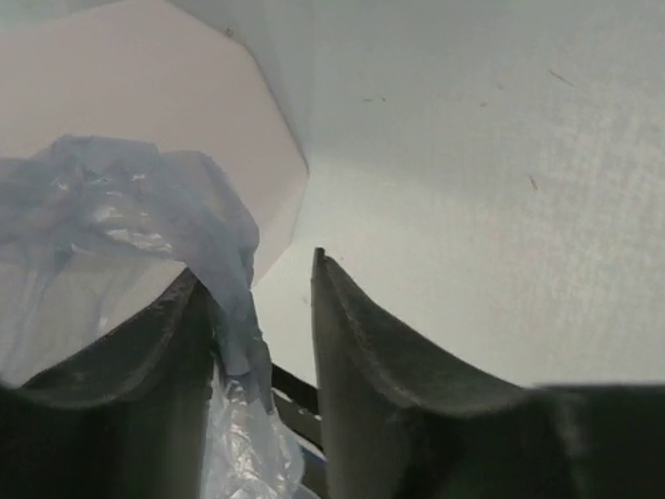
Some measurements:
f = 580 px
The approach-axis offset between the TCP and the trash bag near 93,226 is 0.014 m.
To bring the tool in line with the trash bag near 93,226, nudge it left.
